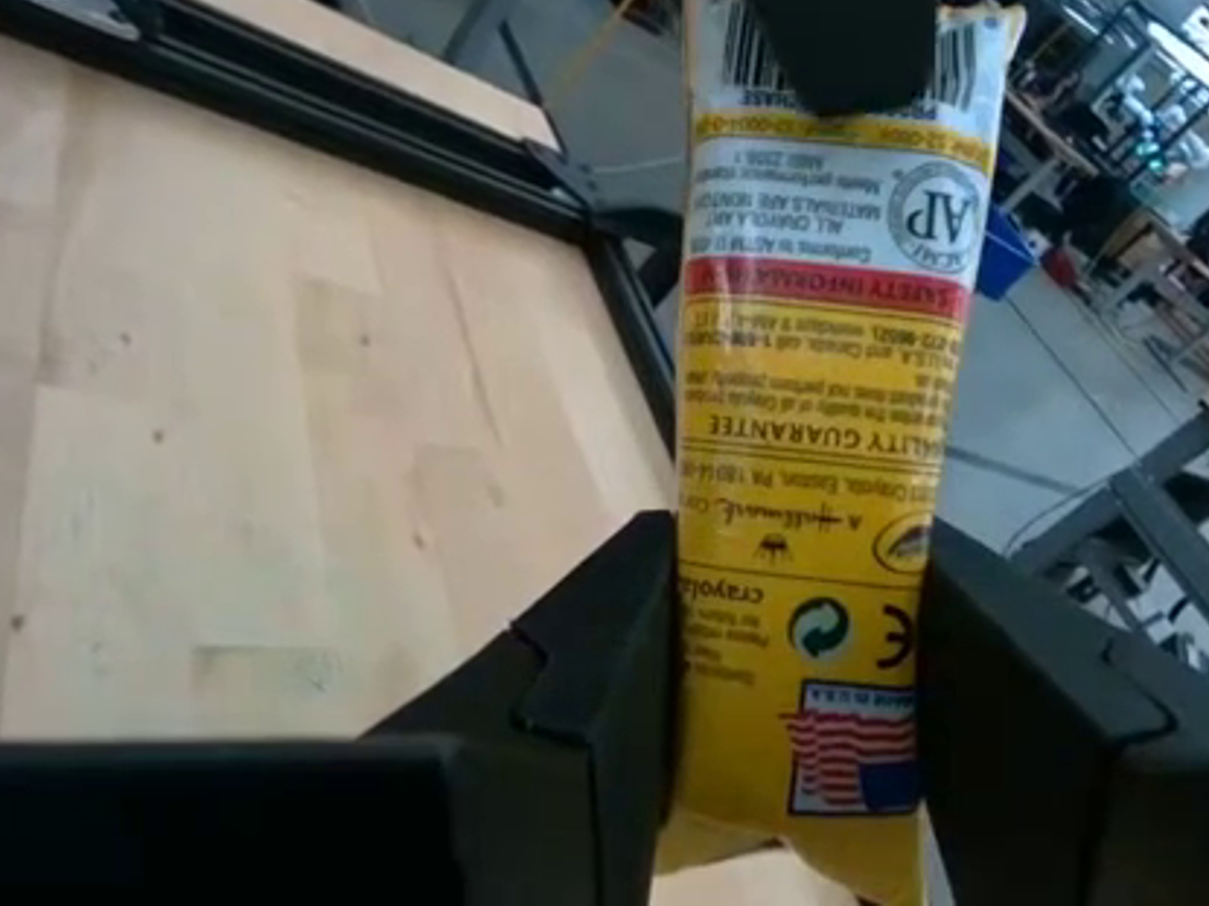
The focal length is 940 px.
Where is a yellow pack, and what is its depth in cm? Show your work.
Location: (837, 217)
Endpoints: (756, 843), (840, 120)
Apparent span = √((840 - 756)² + (843 - 120)²) = 728 px
Physical span ≈ 6.9 cm
Distance = focal length · physical span / apparent span = 940 · 6.9 / 728 = 8.9 cm
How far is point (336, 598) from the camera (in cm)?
32.4
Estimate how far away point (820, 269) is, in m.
0.09
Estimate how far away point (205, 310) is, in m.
0.38
